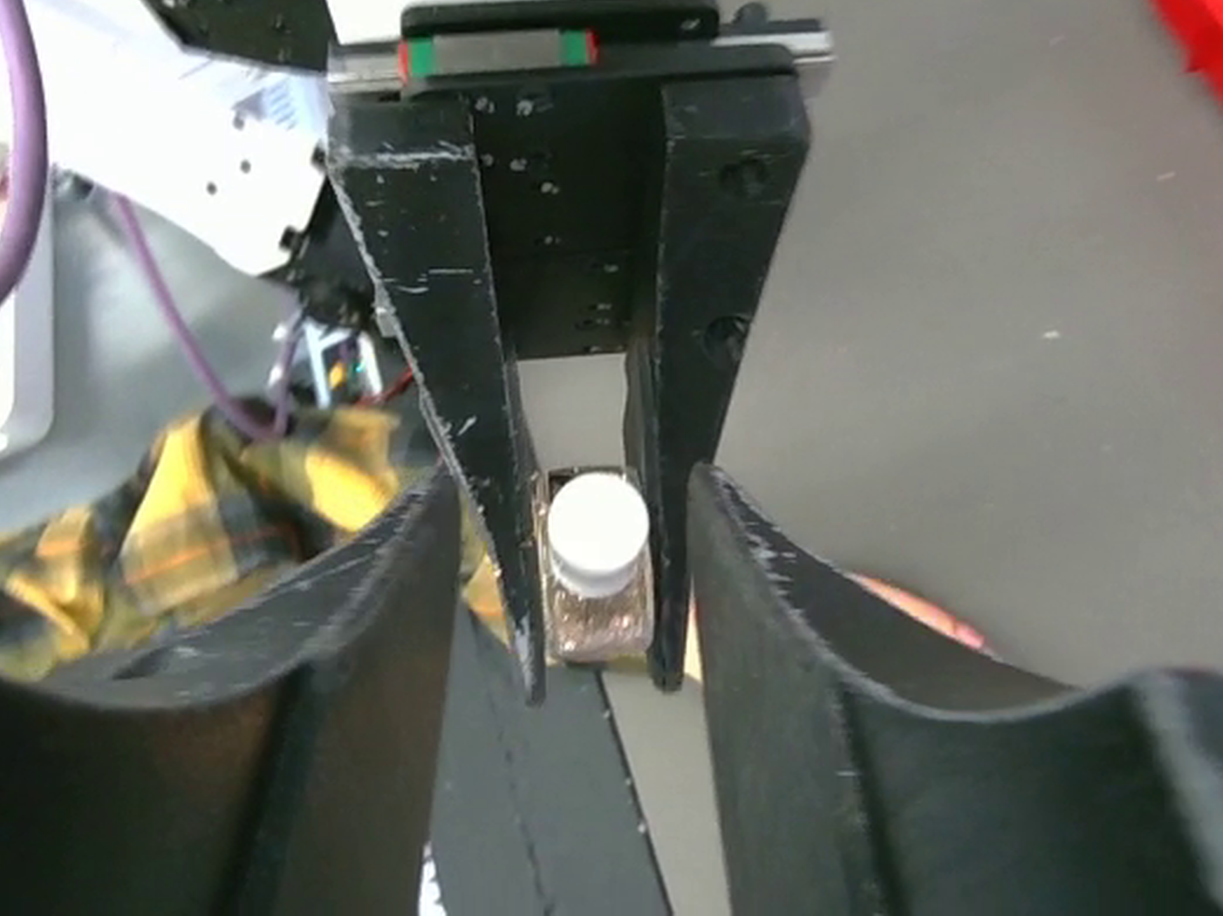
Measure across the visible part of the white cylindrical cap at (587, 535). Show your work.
True span ≈ 1.5 cm
Endpoints: (547, 535), (647, 535)
Span in the image = 647 − 547 = 100 px
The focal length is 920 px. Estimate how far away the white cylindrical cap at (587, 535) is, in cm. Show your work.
Depth = focal length × true span ÷ span in the image = 920 × 1.5 ÷ 100 = 13.8 cm
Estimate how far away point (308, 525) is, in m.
0.536
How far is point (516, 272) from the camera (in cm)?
18.0
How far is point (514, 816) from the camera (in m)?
0.473
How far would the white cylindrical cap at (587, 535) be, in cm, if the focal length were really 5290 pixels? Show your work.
Depth = focal length × true span ÷ span in the image = 5290 × 1.5 ÷ 100 = 79.3 cm
